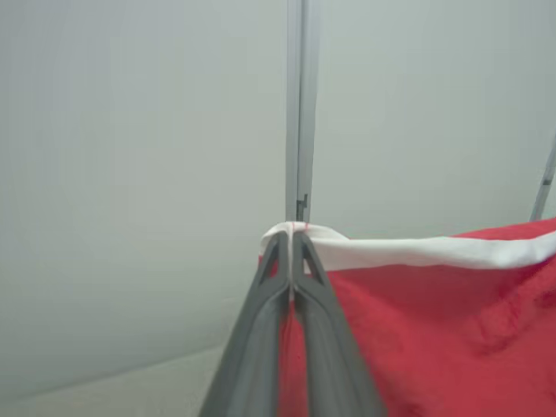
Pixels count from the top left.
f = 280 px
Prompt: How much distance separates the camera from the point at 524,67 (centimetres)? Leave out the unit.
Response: 82.1

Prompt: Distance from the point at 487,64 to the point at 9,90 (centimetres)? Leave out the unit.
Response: 107.8

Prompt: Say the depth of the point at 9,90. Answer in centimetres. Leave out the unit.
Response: 43.6

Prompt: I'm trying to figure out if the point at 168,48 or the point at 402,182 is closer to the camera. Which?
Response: point at 168,48

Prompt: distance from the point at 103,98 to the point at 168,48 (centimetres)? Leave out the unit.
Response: 13.8

